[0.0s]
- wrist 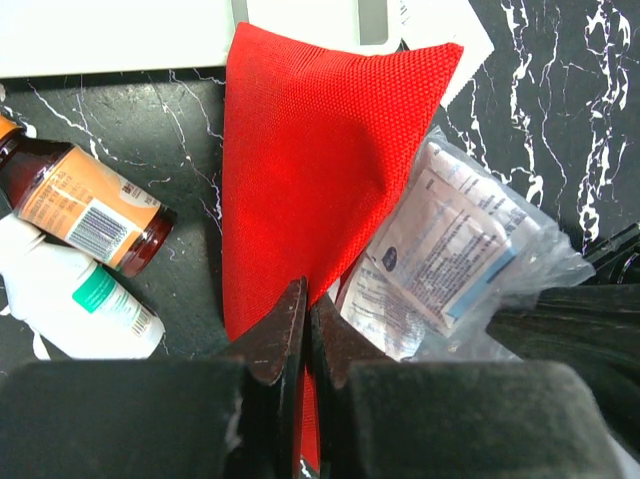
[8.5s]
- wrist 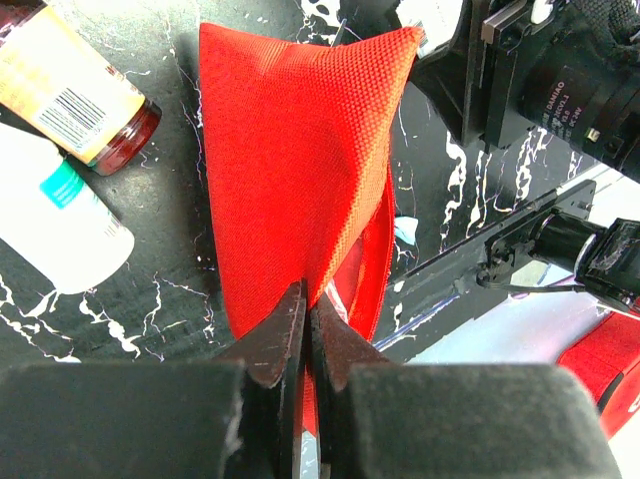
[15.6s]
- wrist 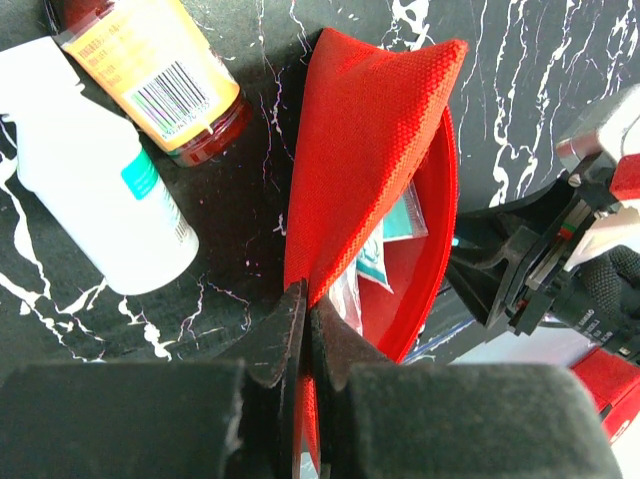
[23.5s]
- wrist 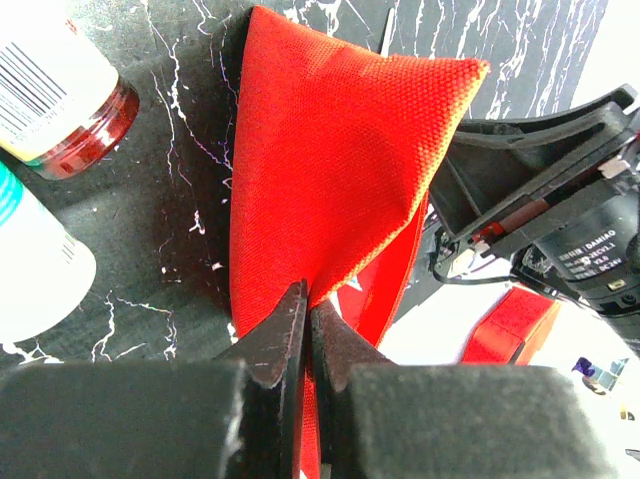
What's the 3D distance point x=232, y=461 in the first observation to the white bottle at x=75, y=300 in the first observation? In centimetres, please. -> 19 centimetres
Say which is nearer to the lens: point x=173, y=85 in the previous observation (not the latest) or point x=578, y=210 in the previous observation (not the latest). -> point x=173, y=85 in the previous observation (not the latest)
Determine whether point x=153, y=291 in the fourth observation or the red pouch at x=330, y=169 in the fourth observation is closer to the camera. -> the red pouch at x=330, y=169 in the fourth observation
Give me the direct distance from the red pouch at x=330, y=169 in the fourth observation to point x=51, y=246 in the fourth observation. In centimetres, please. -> 10 centimetres
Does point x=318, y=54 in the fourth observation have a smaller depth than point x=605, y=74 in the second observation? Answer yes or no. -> yes
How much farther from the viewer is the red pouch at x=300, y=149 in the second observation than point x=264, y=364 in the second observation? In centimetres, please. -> 5 centimetres
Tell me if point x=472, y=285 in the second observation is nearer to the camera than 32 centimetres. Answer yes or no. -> no
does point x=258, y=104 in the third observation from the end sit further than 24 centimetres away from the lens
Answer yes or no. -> no
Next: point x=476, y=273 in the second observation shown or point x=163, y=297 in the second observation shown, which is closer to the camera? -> point x=163, y=297 in the second observation shown
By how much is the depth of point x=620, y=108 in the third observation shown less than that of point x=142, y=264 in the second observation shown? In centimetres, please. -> 9 centimetres
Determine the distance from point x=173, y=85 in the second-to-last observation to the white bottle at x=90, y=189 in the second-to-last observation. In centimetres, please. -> 5 centimetres
